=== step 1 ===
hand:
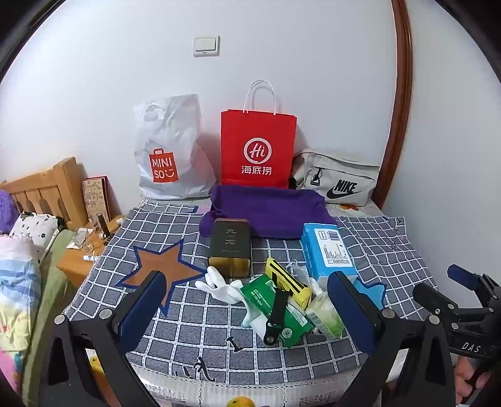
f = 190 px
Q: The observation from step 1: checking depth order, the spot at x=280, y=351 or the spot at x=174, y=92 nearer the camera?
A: the spot at x=280, y=351
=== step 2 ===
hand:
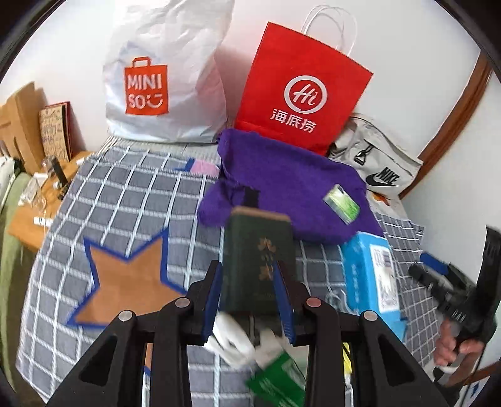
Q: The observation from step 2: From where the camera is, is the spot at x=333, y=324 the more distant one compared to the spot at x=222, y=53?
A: no
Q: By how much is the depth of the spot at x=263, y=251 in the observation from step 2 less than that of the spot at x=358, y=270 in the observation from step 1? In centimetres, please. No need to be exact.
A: 19 centimeters
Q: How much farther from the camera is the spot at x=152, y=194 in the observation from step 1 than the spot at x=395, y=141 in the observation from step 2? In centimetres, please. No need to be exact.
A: 19 centimeters
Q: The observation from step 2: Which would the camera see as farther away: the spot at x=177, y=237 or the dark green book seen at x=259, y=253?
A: the spot at x=177, y=237
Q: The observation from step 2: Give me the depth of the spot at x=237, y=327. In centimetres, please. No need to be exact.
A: 18 centimeters
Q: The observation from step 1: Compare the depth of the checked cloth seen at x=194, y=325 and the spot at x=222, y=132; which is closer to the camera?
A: the checked cloth seen at x=194, y=325
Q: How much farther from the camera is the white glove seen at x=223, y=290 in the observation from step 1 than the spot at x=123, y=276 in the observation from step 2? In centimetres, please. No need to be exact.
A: 11 centimeters
